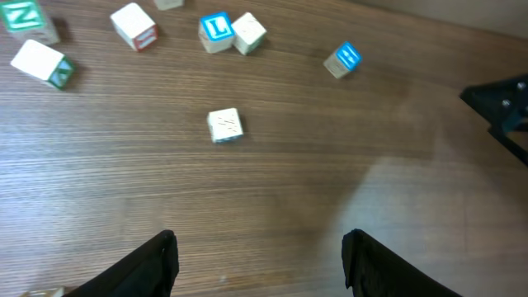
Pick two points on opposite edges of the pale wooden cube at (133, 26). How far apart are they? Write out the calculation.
True size ≈ 3.5 cm
Opposite edges: (123, 37), (147, 14)
Size in the image = √((147 − 123)² + (37 − 14)²) = 33 px
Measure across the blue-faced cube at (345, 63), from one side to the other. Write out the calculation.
True size ≈ 3.2 cm
Opposite edges: (335, 52), (351, 70)
Size in the image = √((351 − 335)² + (70 − 52)²) = 24 px
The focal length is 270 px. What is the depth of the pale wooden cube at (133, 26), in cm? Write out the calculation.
Distance = focal length × true size ÷ size in the image = 270 × 3.5 ÷ 33 = 28.6 cm
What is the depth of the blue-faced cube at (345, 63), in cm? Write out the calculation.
Distance = focal length × true size ÷ size in the image = 270 × 3.2 ÷ 24 = 36.0 cm
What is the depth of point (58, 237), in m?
0.257
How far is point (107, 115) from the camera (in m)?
0.283
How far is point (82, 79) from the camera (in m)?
0.280
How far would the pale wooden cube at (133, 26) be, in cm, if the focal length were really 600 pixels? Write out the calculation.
Distance = focal length × true size ÷ size in the image = 600 × 3.5 ÷ 33 = 63.6 cm
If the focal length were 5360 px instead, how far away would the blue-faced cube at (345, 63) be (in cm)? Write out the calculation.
Distance = focal length × true size ÷ size in the image = 5360 × 3.2 ÷ 24 = 714.7 cm
